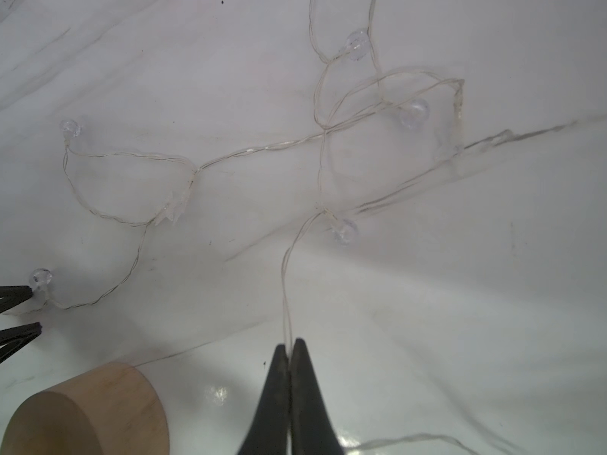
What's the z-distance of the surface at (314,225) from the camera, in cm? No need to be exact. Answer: 18cm
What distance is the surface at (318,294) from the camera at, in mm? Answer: 172mm
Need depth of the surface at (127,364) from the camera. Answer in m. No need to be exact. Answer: 0.21m
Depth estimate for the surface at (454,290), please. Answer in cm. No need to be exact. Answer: 15cm
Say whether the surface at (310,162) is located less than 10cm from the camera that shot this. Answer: no
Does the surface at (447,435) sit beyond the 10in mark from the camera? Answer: no
